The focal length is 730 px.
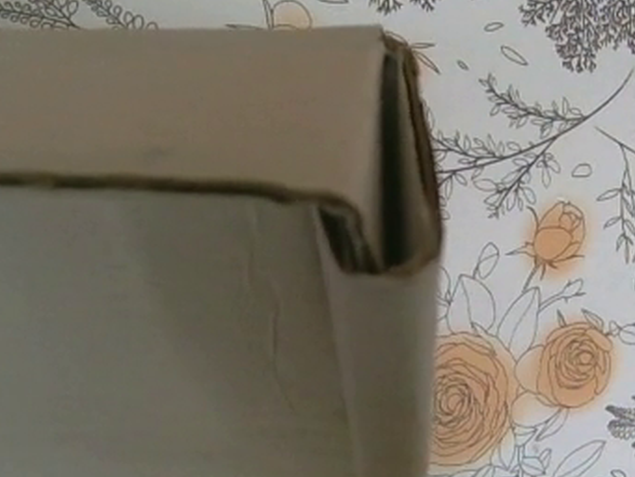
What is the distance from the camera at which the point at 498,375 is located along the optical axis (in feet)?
0.663

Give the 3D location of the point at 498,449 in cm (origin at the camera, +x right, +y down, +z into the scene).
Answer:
(5.2, 6.1, 20.3)

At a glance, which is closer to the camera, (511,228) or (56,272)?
(56,272)

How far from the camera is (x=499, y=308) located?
0.201 meters

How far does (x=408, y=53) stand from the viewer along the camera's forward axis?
18.9 centimetres

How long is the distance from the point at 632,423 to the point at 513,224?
0.078 metres

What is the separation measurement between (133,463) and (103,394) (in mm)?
17

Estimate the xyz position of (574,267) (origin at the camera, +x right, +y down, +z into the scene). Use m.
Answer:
(0.076, 0.008, 0.208)

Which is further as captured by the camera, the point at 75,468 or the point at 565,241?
the point at 565,241

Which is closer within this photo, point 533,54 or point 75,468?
point 75,468

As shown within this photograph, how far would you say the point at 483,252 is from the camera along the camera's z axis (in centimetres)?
19.9

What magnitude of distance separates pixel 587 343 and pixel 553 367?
14mm

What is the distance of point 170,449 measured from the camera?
152mm

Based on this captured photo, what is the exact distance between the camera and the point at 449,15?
7.63 inches

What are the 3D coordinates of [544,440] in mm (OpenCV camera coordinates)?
(68, 60, 208)

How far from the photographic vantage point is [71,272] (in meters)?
0.142

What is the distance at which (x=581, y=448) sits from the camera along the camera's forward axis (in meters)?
0.212

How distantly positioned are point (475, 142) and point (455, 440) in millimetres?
83

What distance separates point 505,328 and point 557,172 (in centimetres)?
4.7

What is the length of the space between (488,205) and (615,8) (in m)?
0.071

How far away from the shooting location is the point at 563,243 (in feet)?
0.679
